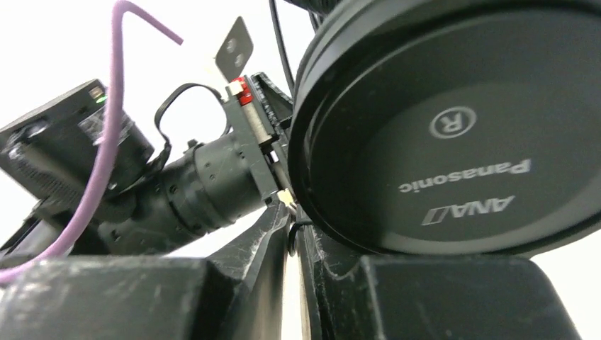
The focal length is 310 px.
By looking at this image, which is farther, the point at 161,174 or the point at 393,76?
the point at 161,174

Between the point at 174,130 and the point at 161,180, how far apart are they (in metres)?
0.44

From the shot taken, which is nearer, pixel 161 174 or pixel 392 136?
pixel 392 136

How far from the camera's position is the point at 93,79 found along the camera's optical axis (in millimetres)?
165

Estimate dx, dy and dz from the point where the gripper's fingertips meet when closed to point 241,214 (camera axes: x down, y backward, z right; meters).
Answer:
(0.012, -0.057, -0.035)

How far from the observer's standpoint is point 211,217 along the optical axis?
0.649 feet

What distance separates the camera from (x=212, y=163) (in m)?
0.20

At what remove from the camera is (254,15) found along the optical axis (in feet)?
2.00

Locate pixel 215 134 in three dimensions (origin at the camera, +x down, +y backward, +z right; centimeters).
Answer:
(-7.2, -63.2, -16.9)

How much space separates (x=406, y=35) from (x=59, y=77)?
0.65 metres

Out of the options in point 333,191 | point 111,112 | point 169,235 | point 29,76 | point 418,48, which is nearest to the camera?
point 418,48

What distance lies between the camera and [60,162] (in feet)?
0.52

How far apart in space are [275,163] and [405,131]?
11.9cm

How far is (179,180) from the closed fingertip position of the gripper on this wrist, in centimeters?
8.7

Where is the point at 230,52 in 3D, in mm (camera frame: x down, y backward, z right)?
(-85, -224, -49)

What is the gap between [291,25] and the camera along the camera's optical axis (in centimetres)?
65.1

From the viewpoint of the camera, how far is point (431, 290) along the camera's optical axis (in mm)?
32

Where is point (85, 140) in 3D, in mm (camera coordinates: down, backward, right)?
(-15, -163, -114)

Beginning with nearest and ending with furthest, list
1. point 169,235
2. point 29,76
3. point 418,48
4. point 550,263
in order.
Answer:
point 418,48 → point 169,235 → point 550,263 → point 29,76

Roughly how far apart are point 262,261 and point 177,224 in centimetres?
13.8

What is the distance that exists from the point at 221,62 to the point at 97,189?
11.5 cm

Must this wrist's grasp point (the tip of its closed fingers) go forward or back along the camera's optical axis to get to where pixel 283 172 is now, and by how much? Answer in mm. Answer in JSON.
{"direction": "forward", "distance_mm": 38}

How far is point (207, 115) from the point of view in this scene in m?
0.62

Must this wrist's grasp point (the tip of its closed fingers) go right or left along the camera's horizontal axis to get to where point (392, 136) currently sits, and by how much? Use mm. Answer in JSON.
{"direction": "right", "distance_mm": 27}

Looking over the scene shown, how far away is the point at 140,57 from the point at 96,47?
71 mm

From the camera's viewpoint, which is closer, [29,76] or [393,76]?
[393,76]

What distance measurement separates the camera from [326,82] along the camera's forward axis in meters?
0.07
